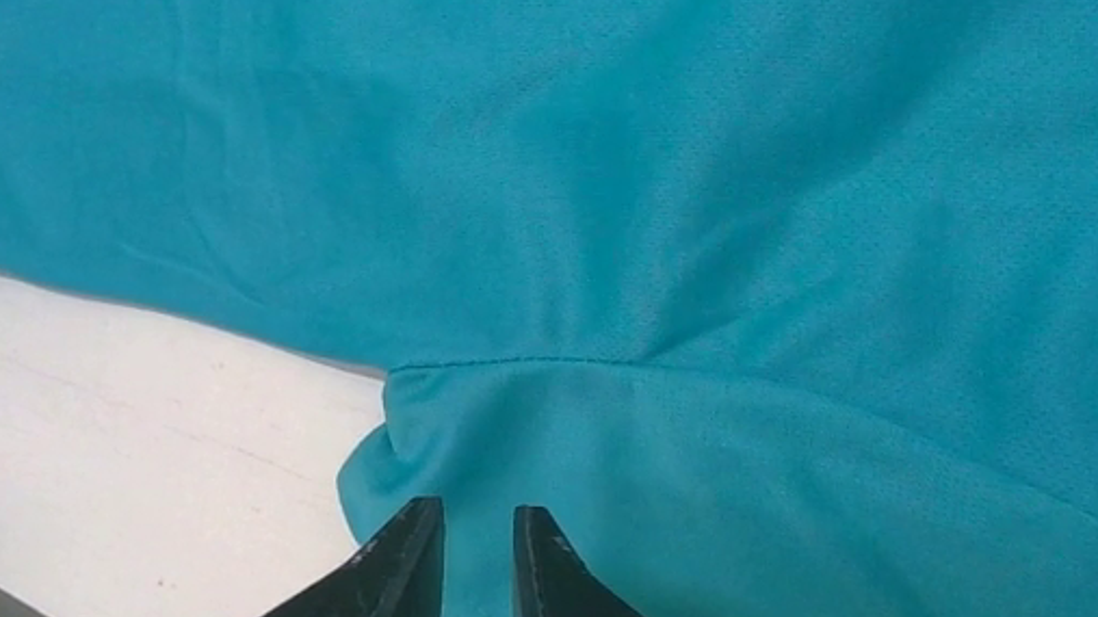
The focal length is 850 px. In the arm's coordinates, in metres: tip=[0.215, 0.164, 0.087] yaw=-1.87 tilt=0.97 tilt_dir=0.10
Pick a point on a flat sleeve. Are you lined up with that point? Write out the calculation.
Flat sleeve: at (726, 529)
Spot straight below the gripper: (630, 494)
Offset right in the picture ≈ 0.024 m
Offset up in the picture ≈ -0.007 m
Picture right, in the arm's axes = (cos(yaw), sin(yaw)) = (cos(-1.87), sin(-1.87)) = (-0.295, -0.956)
Picture up, in the arm's axes = (-sin(yaw), cos(yaw)) = (0.956, -0.295)
Move = offset right * picture right + offset up * picture up = 0.024 * (-0.295, -0.956) + (-0.007) * (0.956, -0.295) = (-0.014, -0.021) m
Goal = tip + move = (0.215, 0.164) + (-0.014, -0.021) = (0.201, 0.143) m
Distance to move = sqrt((-0.014)^2 + (-0.021)^2) = 0.025 m
Lined up (within 0.02 m)? 0.025 >= 0.02, so no
